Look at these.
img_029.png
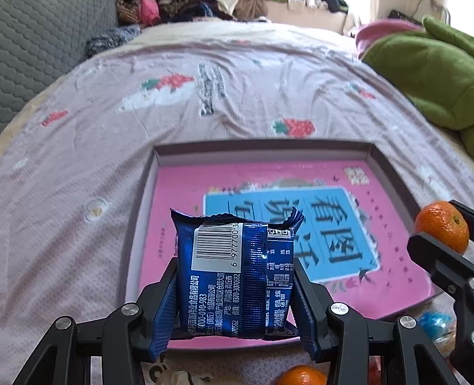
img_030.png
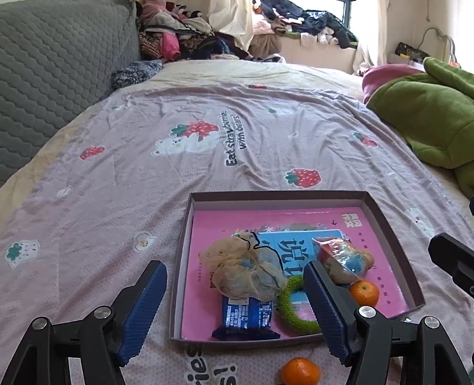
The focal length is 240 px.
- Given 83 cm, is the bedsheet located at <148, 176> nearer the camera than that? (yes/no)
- Yes.
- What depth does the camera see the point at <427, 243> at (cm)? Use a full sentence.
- From where the picture was taken, the point at <427, 243> is about 30.2 cm away.
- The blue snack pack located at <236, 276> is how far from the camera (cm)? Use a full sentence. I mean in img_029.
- The blue snack pack located at <236, 276> sits 9.5 cm from the camera.
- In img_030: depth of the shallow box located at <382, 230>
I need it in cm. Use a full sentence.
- From the lens, the shallow box located at <382, 230> is about 31.8 cm away.
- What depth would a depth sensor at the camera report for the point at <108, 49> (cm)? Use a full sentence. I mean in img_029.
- The picture puts the point at <108, 49> at a depth of 85.1 cm.
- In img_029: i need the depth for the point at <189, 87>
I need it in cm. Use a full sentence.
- The distance between the lens and the point at <189, 87> is 43.9 cm.
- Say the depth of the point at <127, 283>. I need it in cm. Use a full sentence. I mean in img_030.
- The point at <127, 283> appears at a camera distance of 25.8 cm.
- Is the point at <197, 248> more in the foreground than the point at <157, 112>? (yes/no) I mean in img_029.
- Yes.
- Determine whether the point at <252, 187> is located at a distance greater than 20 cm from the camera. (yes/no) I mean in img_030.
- Yes.
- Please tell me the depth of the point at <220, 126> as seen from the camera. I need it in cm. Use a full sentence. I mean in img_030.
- The point at <220, 126> lies at roughly 58.6 cm from the camera.
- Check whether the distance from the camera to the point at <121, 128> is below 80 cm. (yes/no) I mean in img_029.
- Yes.
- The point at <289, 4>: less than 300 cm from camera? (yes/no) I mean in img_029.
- Yes.
